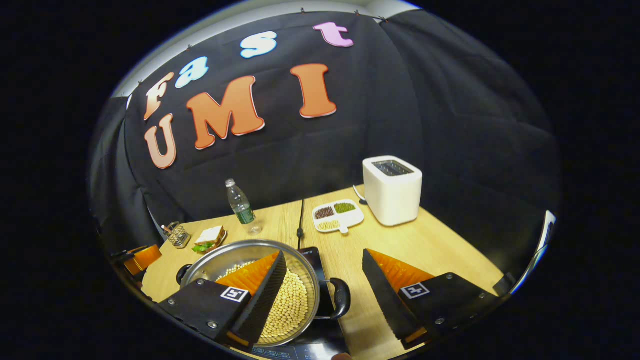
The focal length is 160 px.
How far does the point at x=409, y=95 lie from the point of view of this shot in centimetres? I'd estimate 63.0 cm.
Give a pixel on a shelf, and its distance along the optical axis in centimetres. I don't see a shelf.
